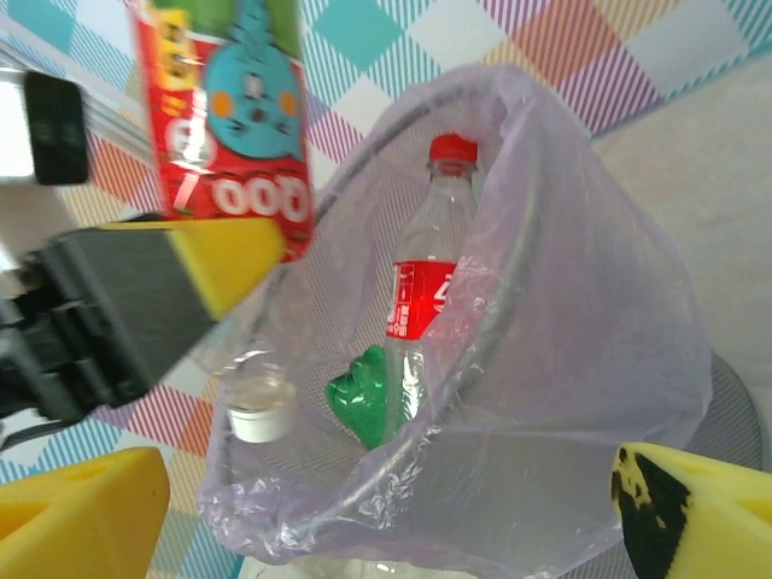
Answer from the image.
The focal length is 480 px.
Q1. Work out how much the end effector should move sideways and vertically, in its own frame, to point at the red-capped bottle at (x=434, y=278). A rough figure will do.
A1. 3 centimeters to the right; 4 centimeters down.

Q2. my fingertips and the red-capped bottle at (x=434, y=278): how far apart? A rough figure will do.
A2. 18 centimeters.

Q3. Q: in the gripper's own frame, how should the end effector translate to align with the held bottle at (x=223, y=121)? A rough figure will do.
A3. 6 centimeters to the left; 5 centimeters up.

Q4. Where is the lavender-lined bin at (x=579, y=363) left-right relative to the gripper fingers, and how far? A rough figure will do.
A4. 6 centimeters to the right.

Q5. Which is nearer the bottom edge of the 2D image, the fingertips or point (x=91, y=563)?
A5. Point (x=91, y=563).

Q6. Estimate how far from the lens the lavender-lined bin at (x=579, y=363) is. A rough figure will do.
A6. 15 centimeters.

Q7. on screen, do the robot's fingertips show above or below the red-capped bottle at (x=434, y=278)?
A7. Below.

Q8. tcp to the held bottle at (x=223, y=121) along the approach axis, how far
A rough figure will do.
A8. 11 centimeters.

